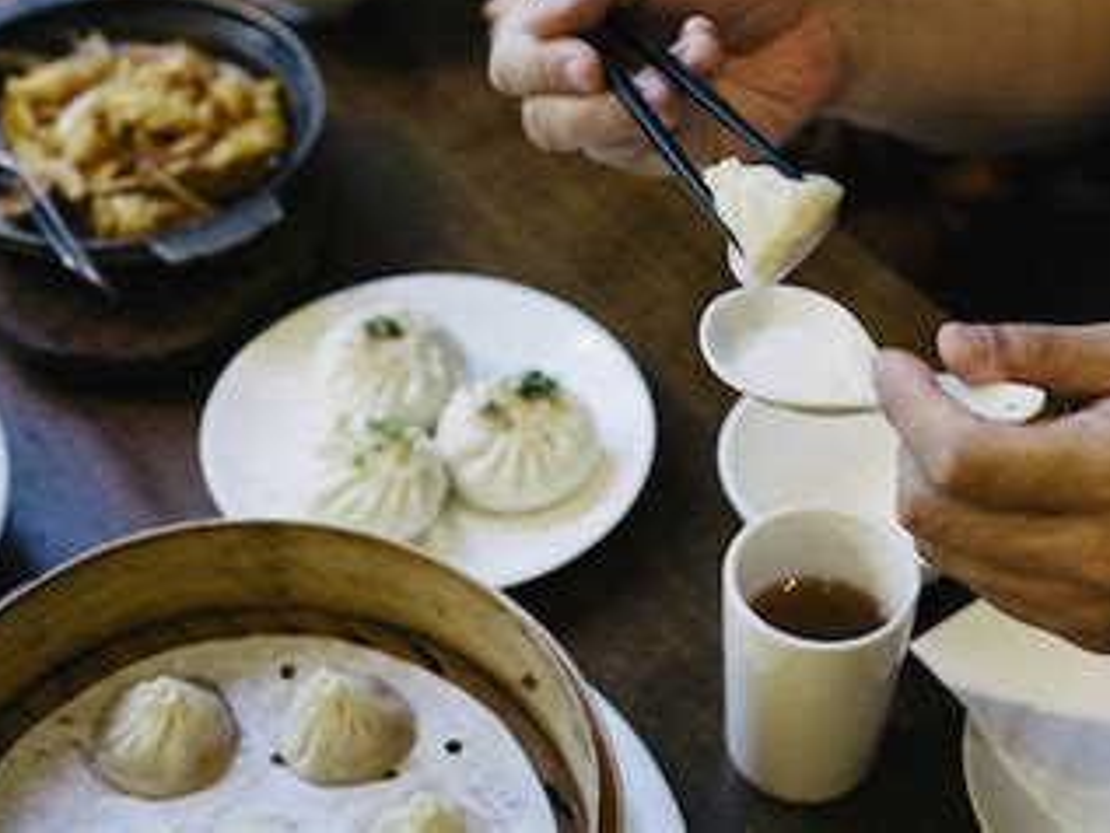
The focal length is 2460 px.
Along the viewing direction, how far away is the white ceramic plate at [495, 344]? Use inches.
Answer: It's about 40.1in away.
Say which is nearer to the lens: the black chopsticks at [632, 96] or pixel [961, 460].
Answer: Should be pixel [961, 460].
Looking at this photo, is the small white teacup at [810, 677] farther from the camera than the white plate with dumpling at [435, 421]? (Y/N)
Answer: N
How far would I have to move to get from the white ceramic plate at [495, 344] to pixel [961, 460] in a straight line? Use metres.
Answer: approx 0.314m
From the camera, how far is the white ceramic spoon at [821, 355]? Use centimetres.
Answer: The camera is 84.7cm from the white ceramic spoon at [821, 355].
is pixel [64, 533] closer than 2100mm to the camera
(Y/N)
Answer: Y
